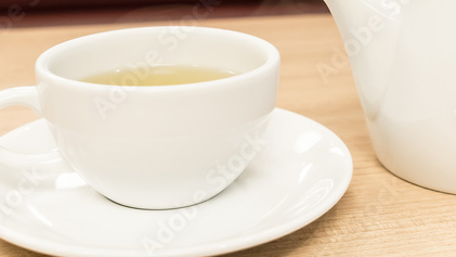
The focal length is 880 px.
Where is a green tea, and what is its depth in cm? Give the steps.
Location: (158, 75)
Opposite edges: (80, 78), (233, 73)
Size in pixels = √((233 - 80)² + (78 - 73)²) = 153 px
True size ≈ 6.9 cm
Depth = focal length · true size / size in pixels = 880 · 6.9 / 153 = 39.7 cm
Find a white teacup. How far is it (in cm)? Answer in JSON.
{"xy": [147, 116], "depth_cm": 32.8}
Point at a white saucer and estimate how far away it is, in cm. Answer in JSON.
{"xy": [174, 232], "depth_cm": 33.3}
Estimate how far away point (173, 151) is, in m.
0.34
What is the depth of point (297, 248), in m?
0.34
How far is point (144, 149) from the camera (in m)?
0.33
